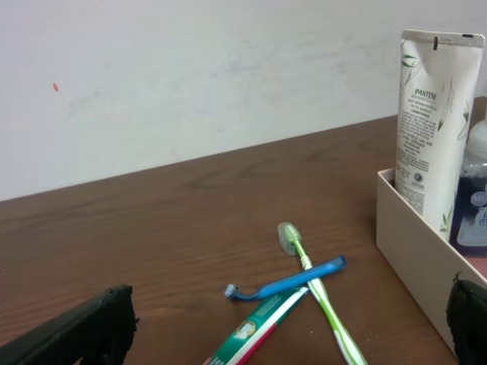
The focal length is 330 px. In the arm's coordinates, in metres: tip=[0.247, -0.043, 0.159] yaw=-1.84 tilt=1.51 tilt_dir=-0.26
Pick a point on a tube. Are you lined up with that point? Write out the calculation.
Tube: pixel (440, 55)
Going straight down, the gripper lands: below the picture
Error right in the picture ≈ 0.110 m
Error up in the picture ≈ 0.172 m
Picture right, in the arm's axes = (cos(yaw), sin(yaw)) = (cos(-1.84), sin(-1.84)) = (-0.266, -0.964)
Picture up, in the arm's axes = (-sin(yaw), cos(yaw)) = (0.964, -0.266)
Move = error right · picture right + error up · picture up = 0.110 · (-0.266, -0.964) + 0.172 · (0.964, -0.266) = (0.137, -0.152) m
New position = tip + move = (0.247, -0.043) + (0.137, -0.152) = (0.384, -0.195) m
Length of the move = √(0.137² + (-0.152)²) = 0.205 m
Lined up (within 0.02 m)? 0.205 ≥ 0.02, so no
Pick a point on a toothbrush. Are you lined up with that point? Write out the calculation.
Toothbrush: pixel (292, 282)
Going straight down, the gripper lands: below the picture
Error right in the picture ≈ -0.009 m
Error up in the picture ≈ 0.158 m
Picture right, in the arm's axes = (cos(yaw), sin(yaw)) = (cos(-1.84), sin(-1.84)) = (-0.266, -0.964)
Picture up, in the arm's axes = (-sin(yaw), cos(yaw)) = (0.964, -0.266)
Move = error right · picture right + error up · picture up = -0.009 · (-0.266, -0.964) + 0.158 · (0.964, -0.266) = (0.155, -0.033) m
New position = tip + move = (0.247, -0.043) + (0.155, -0.033) = (0.402, -0.076) m
Length of the move = √(0.155² + (-0.033)²) = 0.158 m
Lined up (within 0.02 m)? 0.158 ≥ 0.02, so no
